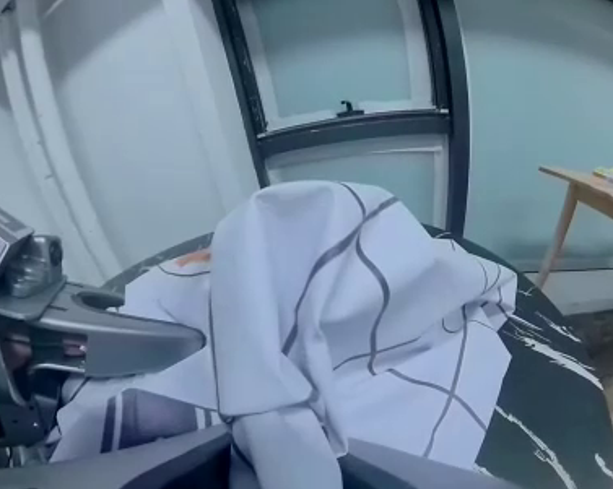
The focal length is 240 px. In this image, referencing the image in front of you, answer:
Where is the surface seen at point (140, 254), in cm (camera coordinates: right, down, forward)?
(-83.7, 1.9, 109.0)

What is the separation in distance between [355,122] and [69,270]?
5.294 ft

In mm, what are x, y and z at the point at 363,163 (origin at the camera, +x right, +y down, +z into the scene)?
(265, -381, 1155)

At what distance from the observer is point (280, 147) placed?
3.679 feet

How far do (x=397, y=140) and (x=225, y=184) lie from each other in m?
0.769

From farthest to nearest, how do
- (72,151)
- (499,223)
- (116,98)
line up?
(499,223) > (72,151) > (116,98)

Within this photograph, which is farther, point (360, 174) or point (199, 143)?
point (360, 174)

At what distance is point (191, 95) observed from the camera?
0.784 meters

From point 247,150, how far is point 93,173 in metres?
0.736

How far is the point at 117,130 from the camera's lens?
0.840m

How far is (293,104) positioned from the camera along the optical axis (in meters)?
1.093

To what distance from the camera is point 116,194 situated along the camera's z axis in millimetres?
957

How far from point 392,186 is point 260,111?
0.693 m

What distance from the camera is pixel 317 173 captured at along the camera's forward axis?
1.198 metres

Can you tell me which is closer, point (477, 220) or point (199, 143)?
point (199, 143)

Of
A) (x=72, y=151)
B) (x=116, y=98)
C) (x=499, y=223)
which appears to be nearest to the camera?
(x=116, y=98)

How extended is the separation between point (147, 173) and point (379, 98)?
1039 millimetres

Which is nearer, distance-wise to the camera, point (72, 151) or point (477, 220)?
point (72, 151)

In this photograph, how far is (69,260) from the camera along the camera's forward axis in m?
0.960

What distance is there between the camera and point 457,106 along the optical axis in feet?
3.030

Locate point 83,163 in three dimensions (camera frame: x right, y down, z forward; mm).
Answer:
(-1017, -442, 895)

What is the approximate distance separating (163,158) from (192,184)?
162mm

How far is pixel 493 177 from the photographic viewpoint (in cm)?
108.2
